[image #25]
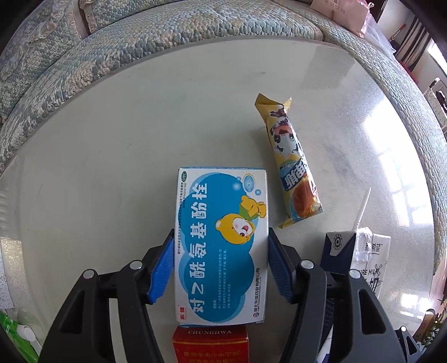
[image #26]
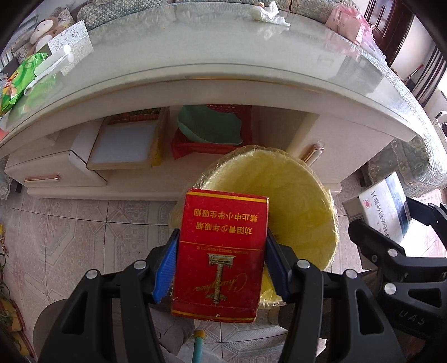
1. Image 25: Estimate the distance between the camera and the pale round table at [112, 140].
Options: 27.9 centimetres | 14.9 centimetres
14.9 centimetres
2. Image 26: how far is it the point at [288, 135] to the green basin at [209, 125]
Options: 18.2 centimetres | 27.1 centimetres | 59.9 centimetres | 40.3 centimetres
27.1 centimetres
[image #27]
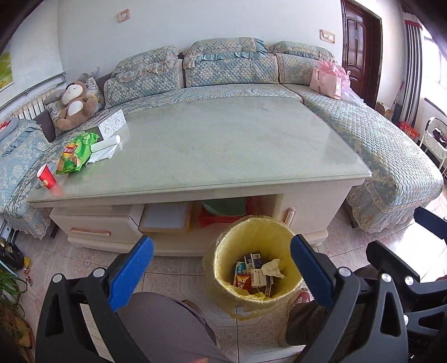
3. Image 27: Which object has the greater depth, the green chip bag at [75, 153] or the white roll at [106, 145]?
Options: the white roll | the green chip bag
the white roll
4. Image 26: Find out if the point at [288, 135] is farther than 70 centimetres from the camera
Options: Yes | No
No
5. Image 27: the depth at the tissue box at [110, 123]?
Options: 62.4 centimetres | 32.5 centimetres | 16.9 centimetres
62.4 centimetres
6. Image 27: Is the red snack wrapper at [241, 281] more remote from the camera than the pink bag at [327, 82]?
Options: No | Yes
No
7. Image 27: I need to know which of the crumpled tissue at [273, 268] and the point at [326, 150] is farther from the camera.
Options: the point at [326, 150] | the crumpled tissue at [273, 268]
the crumpled tissue at [273, 268]
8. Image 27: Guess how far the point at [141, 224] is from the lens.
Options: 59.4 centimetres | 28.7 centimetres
59.4 centimetres
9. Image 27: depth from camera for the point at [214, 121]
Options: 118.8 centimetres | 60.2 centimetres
60.2 centimetres
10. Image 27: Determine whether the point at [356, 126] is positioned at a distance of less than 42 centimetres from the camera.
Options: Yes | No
No
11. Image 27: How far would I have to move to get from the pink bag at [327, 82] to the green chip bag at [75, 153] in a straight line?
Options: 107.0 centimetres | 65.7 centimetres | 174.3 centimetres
174.3 centimetres
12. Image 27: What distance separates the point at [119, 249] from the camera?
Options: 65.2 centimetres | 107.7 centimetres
65.2 centimetres
